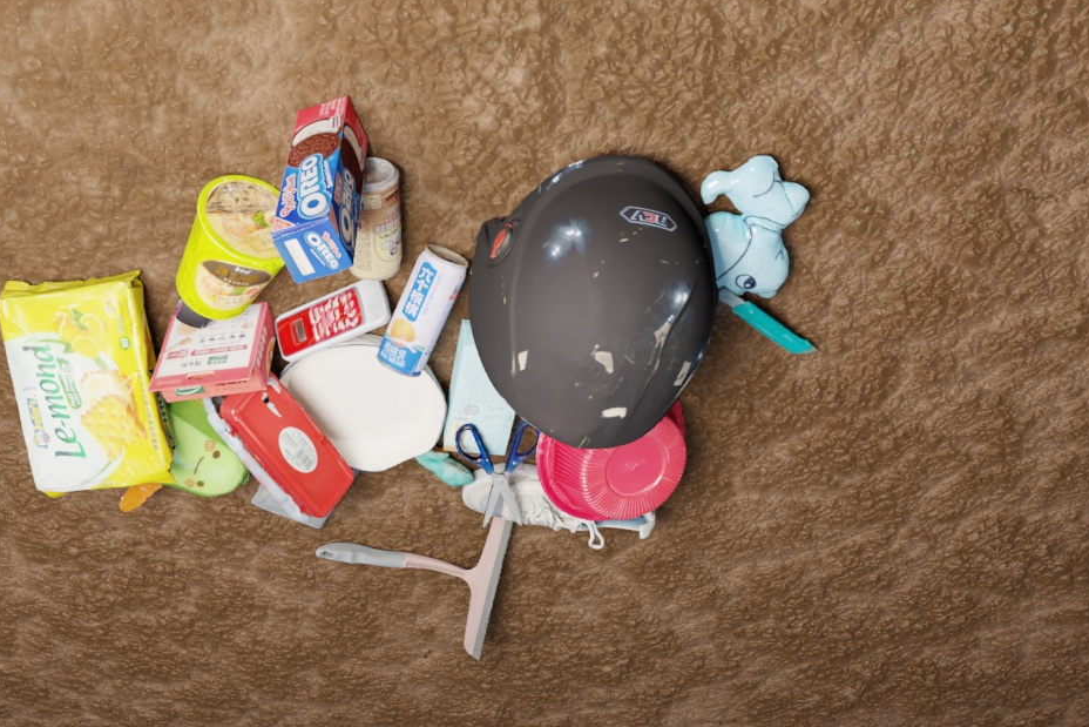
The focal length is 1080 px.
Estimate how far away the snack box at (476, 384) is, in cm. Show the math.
Endpoints: (467, 319), (449, 451)
True size ≈ 15.3 cm
Size in pixels = sqrt((467 - 449)^2 + (451 - 319)^2) = 133 px
Depth = focal length * true size / size in pixels = 1080 * 15.3 / 133 = 124.2 cm
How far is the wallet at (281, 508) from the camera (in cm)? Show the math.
Endpoints: (254, 492), (323, 526)
True size ≈ 9.7 cm
Size in pixels = sqrt((323 - 254)^2 + (526 - 492)^2) = 77 px
Depth = focal length * true size / size in pixels = 1080 * 9.7 / 77 = 136.1 cm
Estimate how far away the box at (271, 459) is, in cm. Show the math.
Endpoints: (215, 397), (321, 527)
True size ≈ 19.1 cm
Size in pixels = sqrt((321 - 215)^2 + (527 - 397)^2) = 168 px
Depth = focal length * true size / size in pixels = 1080 * 19.1 / 168 = 122.8 cm
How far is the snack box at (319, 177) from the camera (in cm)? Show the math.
Endpoints: (332, 99), (307, 281)
True size ≈ 16.5 cm
Size in pixels = sqrt((332 - 307)^2 + (281 - 99)^2) = 184 px
Depth = focal length * true size / size in pixels = 1080 * 16.5 / 184 = 96.8 cm
